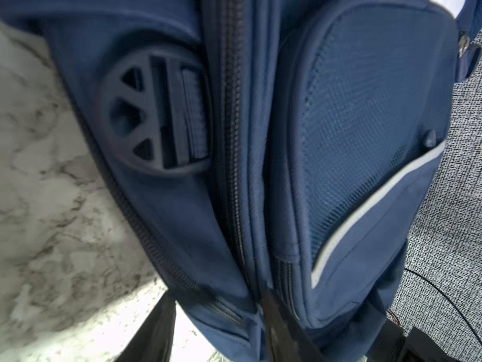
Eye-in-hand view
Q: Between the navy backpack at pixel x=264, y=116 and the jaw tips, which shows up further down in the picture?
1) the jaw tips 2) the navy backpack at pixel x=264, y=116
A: 1
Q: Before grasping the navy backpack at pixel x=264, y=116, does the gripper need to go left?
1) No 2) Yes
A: 1
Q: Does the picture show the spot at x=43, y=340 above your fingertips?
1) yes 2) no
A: 2
